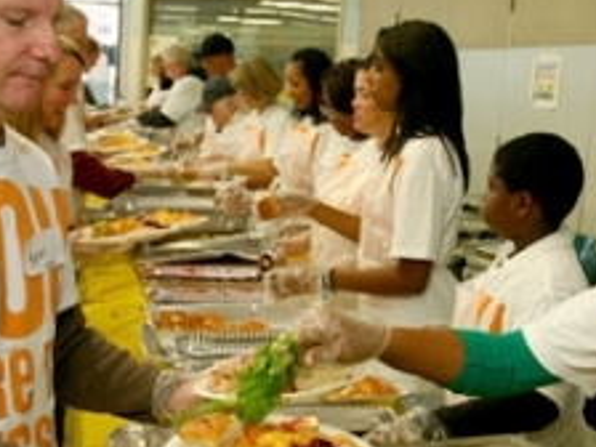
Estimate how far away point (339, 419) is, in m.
1.868
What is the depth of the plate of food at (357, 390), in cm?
205.7
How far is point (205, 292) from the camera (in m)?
2.850
